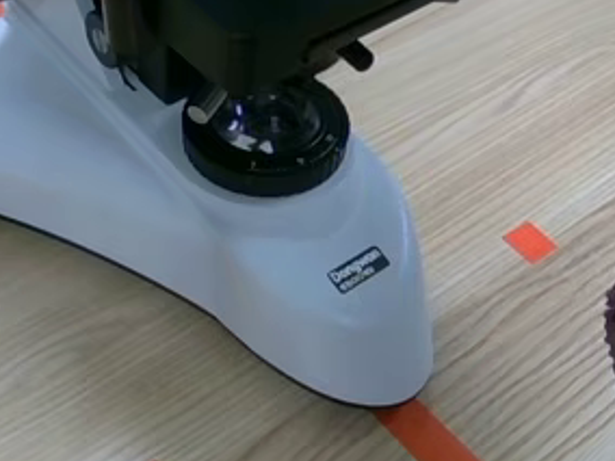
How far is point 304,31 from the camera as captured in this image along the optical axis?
0.692 ft

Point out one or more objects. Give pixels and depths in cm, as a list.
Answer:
- microscope (159, 165): 33.2 cm

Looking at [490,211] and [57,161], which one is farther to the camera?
[490,211]

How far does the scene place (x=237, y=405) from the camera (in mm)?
343

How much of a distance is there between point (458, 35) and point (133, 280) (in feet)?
0.862

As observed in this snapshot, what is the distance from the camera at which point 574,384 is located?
1.201 feet

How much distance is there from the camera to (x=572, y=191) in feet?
1.462

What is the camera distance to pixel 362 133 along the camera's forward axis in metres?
0.462

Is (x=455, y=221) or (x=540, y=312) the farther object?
(x=455, y=221)

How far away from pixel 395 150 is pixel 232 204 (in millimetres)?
157

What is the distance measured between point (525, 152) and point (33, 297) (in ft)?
0.860

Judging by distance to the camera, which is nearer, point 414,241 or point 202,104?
point 202,104

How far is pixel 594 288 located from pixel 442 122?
125mm

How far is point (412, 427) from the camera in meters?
0.344

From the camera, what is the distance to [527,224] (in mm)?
427

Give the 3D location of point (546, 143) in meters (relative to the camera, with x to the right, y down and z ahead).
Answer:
(0.126, -0.045, 0.469)

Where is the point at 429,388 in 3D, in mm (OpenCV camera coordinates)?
(51, 66, 358)

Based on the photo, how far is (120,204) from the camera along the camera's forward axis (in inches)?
13.35
